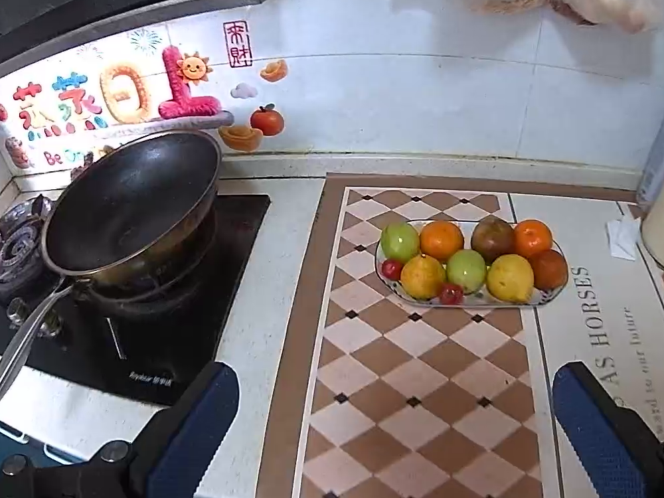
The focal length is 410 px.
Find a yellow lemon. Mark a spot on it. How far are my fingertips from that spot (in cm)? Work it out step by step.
Where the fingertips would meet: at (392, 354), depth ~ 13.1 cm
Yellow lemon: at (510, 277), depth ~ 50.6 cm
Ahead = object depth - fingertip depth = 50.6 - 13.1 = 37.5 cm
Right of the fingertips ~ 15.0 cm
Down from the fingertips ~ 0.3 cm
Distance = sqrt(ahead**2 + right**2 + down**2) = sqrt(37.5**2 + 15.0**2 + 0.3**2) = 40.4 cm
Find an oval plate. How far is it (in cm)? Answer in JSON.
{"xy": [544, 297], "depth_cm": 53.8}
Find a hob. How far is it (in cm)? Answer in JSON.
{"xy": [177, 329], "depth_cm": 50.7}
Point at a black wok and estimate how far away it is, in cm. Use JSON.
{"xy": [131, 203], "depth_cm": 58.2}
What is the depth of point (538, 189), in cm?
72.7
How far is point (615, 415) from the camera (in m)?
0.08
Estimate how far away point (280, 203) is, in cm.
69.5
